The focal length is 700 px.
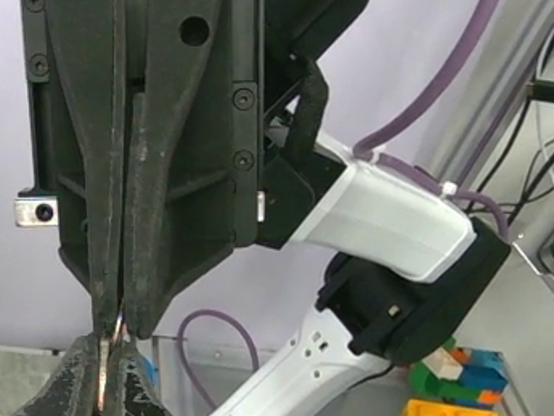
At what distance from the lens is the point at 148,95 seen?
16.6 centimetres

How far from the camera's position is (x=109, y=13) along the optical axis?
0.18 m

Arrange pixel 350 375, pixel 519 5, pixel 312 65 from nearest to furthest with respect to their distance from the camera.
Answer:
pixel 312 65, pixel 350 375, pixel 519 5

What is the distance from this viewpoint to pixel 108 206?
145 mm

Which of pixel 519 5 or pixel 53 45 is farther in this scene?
pixel 519 5

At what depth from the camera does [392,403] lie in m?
0.95

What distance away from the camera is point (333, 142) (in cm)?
41.4

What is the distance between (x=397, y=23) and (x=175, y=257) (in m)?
0.61

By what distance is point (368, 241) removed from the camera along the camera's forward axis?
44.7cm

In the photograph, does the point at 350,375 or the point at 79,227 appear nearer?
the point at 79,227

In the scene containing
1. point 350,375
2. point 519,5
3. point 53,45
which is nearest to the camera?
point 53,45

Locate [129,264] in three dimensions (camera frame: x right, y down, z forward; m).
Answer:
(-0.030, 0.011, 0.139)

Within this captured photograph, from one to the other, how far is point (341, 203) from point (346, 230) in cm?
2.6

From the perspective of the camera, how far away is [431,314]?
0.52m

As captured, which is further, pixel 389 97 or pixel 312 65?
pixel 389 97

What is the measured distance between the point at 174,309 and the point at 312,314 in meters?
0.35

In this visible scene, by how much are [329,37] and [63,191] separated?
0.519ft

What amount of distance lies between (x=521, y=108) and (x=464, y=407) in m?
0.42

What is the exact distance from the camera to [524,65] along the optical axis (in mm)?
714

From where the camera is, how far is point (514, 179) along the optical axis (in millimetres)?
793

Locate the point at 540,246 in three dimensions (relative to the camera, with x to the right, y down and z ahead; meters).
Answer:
(0.230, 0.037, 0.677)

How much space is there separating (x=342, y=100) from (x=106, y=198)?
64.5 cm

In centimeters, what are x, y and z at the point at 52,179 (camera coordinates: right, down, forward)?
(-7.1, -0.9, 21.1)
